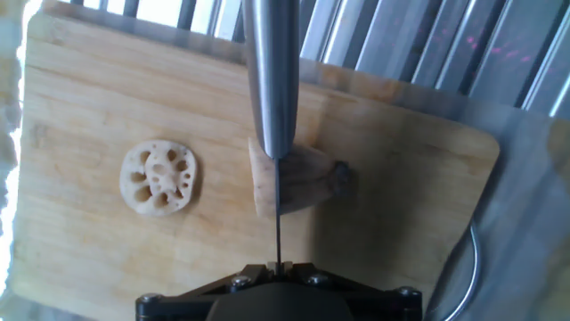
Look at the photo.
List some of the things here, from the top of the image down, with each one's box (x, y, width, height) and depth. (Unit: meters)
wooden cutting board: [11, 14, 488, 305], 0.290 m
lotus root piece: [119, 140, 78, 77], 0.288 m

